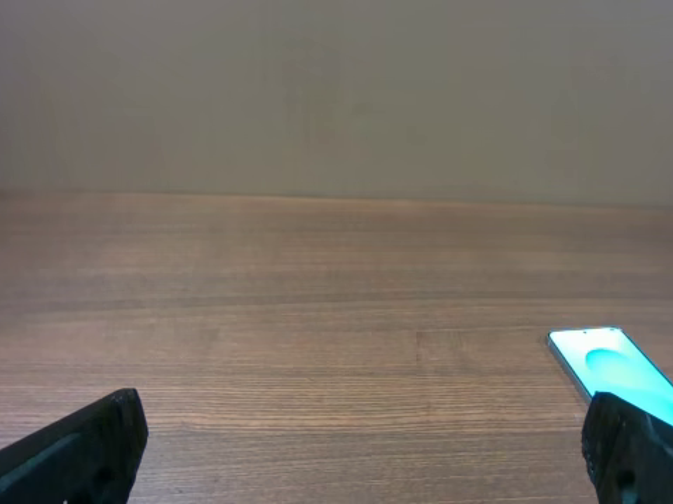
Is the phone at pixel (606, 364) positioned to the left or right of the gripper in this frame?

right

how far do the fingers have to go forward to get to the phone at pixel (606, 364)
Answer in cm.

20.9

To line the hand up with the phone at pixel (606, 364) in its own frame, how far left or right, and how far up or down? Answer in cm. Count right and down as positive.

(18.3, 16.1)

